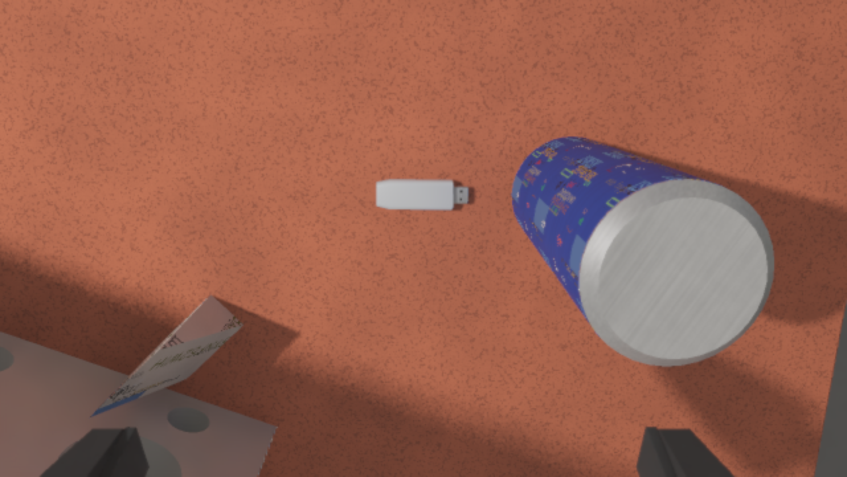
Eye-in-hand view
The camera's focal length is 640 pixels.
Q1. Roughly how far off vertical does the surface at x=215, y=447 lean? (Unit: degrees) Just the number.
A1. 0

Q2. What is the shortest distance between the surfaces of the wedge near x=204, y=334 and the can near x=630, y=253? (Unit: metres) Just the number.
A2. 0.142

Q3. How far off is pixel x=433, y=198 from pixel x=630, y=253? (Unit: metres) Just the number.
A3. 0.136

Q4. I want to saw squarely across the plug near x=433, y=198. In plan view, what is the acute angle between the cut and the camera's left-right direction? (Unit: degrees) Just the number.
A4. 86

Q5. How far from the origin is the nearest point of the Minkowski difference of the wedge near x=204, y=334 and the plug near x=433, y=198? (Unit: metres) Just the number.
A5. 0.089

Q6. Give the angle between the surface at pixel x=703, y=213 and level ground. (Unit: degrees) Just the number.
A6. 0

